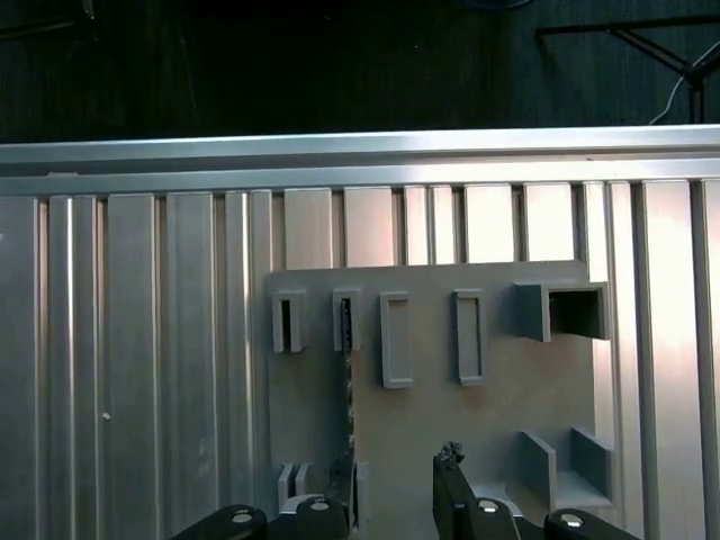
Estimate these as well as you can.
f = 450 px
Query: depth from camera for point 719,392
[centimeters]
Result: 29.1
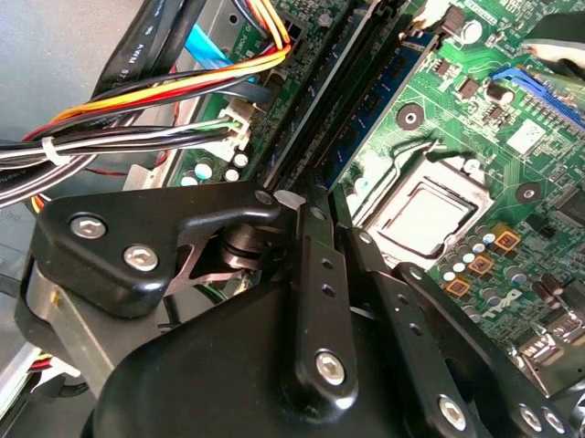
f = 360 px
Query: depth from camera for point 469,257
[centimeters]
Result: 19.0
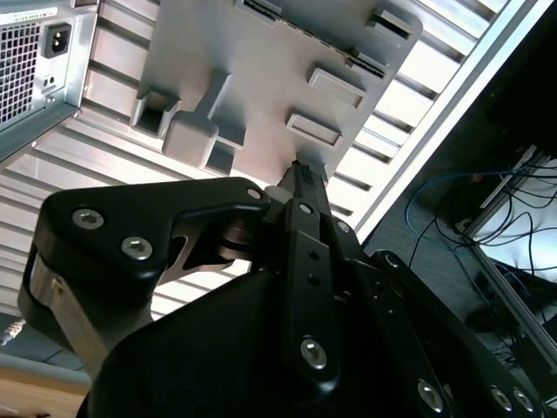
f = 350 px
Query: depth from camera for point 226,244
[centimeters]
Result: 11.3
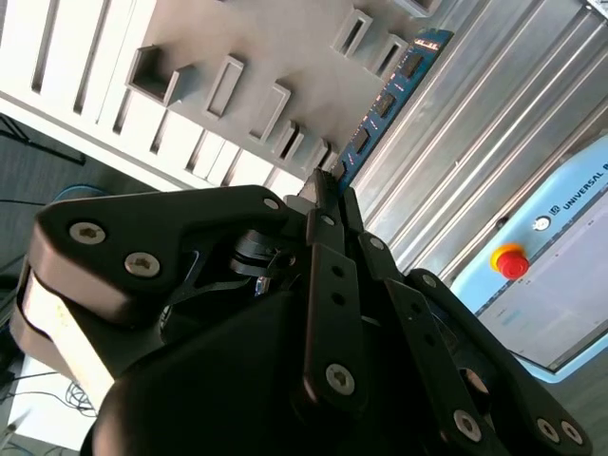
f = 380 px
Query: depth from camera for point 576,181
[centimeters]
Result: 36.0
